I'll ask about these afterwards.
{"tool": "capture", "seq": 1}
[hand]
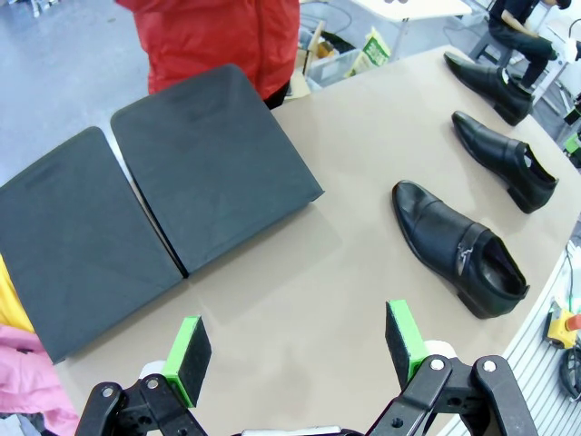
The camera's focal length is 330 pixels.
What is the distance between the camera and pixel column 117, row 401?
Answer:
That's 82 millimeters.
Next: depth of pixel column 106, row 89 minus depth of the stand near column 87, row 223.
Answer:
Roughly 1425 millimeters farther from the camera.
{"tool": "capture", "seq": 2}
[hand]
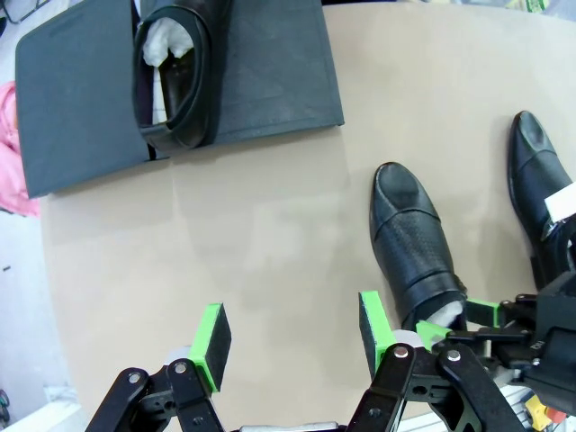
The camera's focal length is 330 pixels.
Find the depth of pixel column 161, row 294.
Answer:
The camera is 397 millimeters from pixel column 161, row 294.
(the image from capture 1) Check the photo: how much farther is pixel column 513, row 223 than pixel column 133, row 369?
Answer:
My estimate is 182 millimeters.
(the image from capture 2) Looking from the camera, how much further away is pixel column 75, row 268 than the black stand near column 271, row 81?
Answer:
Pixel column 75, row 268 is farther by 75 millimeters.
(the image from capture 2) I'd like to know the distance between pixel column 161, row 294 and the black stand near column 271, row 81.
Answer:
My estimate is 295 millimeters.
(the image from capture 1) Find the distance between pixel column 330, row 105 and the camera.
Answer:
About 614 millimeters.
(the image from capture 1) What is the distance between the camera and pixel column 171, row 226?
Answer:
Depth: 389 millimeters.
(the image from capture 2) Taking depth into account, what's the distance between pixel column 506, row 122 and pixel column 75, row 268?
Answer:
approx 664 millimeters
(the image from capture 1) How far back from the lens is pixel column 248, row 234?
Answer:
About 413 millimeters.
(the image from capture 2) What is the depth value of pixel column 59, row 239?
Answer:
The camera is 409 millimeters from pixel column 59, row 239.
